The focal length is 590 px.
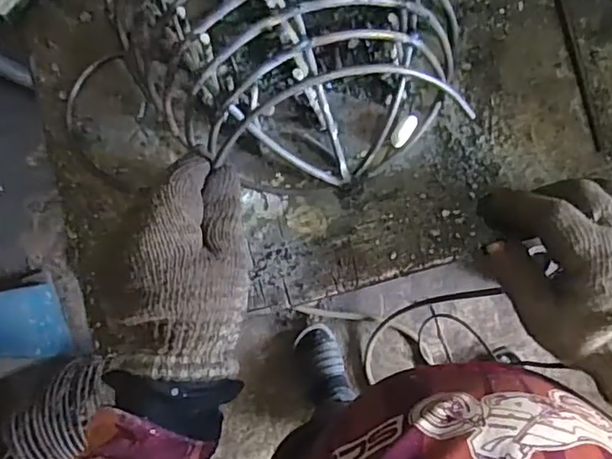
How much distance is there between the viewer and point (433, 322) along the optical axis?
4.089 ft

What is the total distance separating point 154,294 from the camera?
346 millimetres

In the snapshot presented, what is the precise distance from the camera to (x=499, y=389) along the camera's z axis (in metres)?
0.324

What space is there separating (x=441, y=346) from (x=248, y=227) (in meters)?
0.924

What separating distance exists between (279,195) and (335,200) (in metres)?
0.040

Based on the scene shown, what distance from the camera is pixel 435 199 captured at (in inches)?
16.26

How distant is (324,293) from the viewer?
1.342 feet

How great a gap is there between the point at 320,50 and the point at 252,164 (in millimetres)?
97

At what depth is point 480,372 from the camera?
35.2cm

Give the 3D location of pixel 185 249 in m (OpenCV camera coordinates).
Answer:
(-0.070, 0.013, 0.351)

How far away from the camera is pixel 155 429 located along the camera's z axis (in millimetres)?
329

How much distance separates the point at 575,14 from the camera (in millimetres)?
421

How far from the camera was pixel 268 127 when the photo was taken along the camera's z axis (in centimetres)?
43.5

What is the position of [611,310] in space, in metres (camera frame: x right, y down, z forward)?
(0.180, 0.049, 0.334)

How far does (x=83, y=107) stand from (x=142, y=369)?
213mm

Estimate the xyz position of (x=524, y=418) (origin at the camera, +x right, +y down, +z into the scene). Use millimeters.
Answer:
(114, 99, 295)

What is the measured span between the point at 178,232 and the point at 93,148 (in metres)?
0.139

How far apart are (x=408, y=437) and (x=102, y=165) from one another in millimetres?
295
